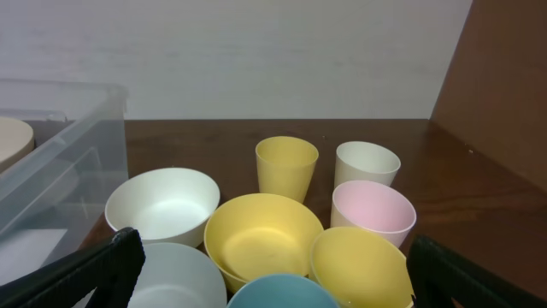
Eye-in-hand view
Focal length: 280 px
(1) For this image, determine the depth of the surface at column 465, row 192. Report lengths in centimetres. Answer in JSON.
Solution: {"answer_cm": 44.1}
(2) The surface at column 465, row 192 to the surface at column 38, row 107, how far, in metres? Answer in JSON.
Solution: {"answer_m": 0.626}
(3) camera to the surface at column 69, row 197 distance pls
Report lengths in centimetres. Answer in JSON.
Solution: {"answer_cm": 26.8}
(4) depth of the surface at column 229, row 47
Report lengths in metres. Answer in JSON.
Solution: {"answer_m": 0.550}
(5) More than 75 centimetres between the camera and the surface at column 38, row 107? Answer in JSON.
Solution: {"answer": false}
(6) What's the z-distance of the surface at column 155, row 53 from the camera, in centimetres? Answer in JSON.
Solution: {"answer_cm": 53.3}
